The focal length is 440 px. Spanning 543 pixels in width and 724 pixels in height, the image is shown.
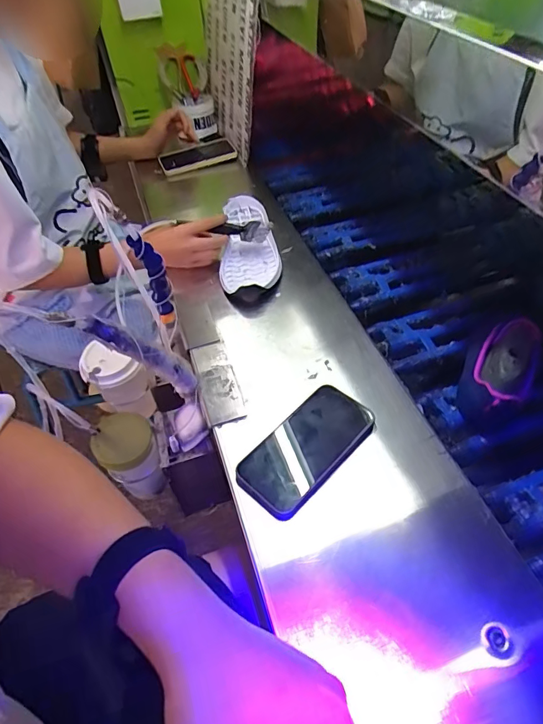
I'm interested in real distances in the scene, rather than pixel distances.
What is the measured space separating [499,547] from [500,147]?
33.32 inches

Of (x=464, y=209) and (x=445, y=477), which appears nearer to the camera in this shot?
(x=445, y=477)

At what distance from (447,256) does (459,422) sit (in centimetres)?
37.4

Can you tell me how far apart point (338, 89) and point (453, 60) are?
0.505 m

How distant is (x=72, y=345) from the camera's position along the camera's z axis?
2.809 feet

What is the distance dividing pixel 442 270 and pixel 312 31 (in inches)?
35.91

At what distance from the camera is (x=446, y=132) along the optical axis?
101.2 cm

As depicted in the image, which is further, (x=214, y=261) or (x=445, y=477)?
(x=214, y=261)

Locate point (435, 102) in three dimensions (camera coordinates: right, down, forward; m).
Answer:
(0.384, -0.607, 1.034)

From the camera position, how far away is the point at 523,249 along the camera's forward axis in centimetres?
73.6

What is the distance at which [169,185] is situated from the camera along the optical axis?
1046 mm

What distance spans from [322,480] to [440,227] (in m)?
0.625

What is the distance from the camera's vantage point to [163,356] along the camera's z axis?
508 mm

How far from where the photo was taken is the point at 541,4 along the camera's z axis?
126.6 centimetres

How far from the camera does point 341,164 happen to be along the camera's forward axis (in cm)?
106.7

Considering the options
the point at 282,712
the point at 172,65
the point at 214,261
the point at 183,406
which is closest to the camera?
the point at 282,712

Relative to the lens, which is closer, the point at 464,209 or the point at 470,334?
the point at 470,334

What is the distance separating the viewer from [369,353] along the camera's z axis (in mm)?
603

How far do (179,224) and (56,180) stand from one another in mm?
251

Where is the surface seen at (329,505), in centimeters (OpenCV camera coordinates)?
(7.1, 17.4, 53.4)

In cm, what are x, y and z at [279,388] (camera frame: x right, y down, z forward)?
(1.0, 3.5, 57.2)

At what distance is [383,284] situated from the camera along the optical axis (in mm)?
752

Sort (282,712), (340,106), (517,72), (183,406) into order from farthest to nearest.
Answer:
(340,106) → (517,72) → (183,406) → (282,712)
